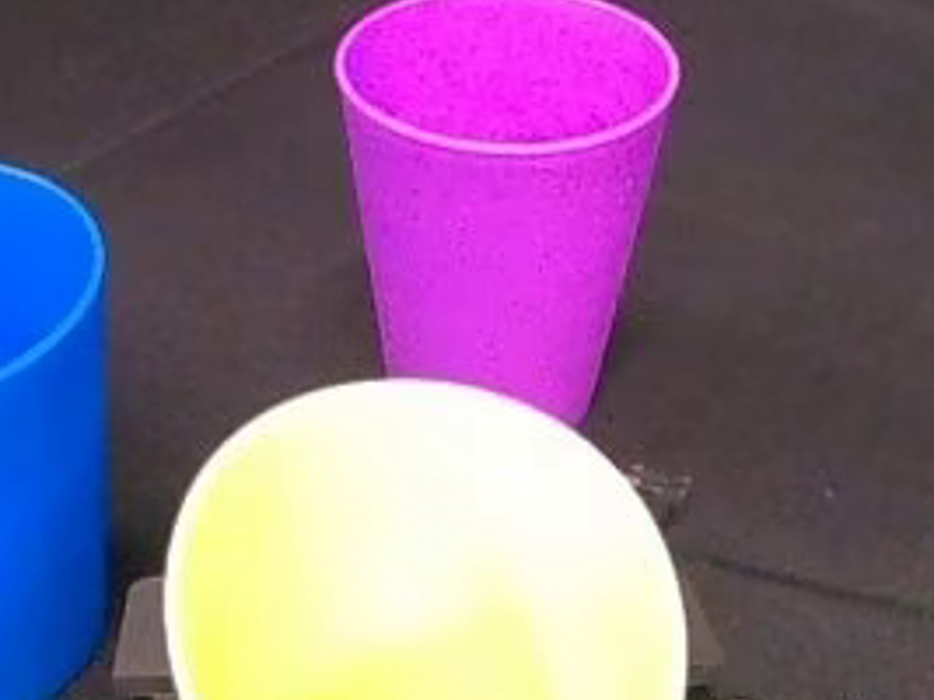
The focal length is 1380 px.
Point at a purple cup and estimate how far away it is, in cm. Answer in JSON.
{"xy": [505, 110], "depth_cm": 30.1}
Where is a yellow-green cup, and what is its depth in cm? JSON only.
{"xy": [383, 607], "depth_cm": 18.2}
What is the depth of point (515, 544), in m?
0.174
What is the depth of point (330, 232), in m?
0.355
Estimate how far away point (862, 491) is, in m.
0.274
